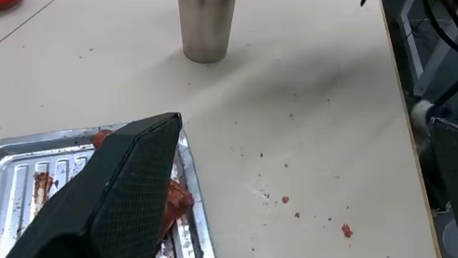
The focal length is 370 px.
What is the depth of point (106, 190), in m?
0.062
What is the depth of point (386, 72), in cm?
43.4
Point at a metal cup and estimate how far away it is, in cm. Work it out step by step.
Position in the image: (204, 7)
Endpoints: (180, 15), (233, 9)
Size in pixels = √((233 - 180)² + (15 - 9)²) = 53 px
Physical size ≈ 5.3 cm
Distance = focal length × physical size / size in pixels = 370 × 5.3 / 53 = 37.0 cm
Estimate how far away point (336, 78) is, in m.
0.407
